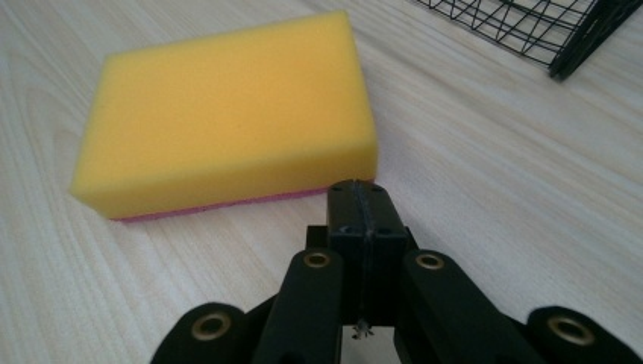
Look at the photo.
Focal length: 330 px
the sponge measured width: 7 centimetres
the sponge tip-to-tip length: 11 centimetres
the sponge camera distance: 12 centimetres
